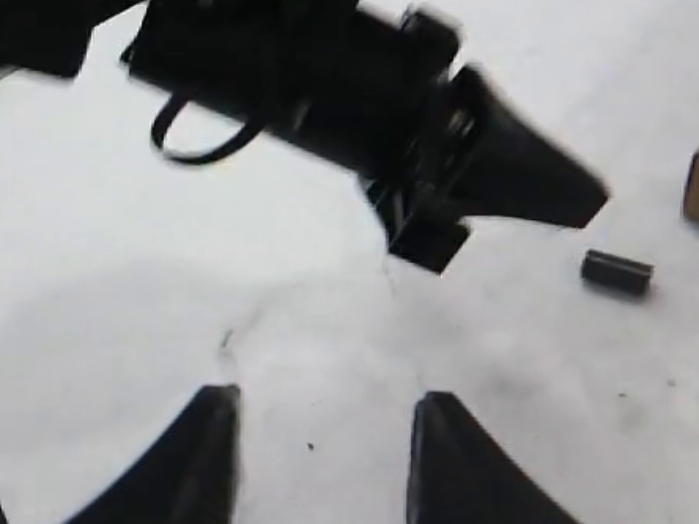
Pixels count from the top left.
the surface at (241, 301) range from camera (centimetres): 49.2
the surface at (454, 92) vs the surface at (591, 254) nearer: surface at (454, 92)
true distance the surface at (246, 295) to the surface at (241, 301) (centimetres): 0.6
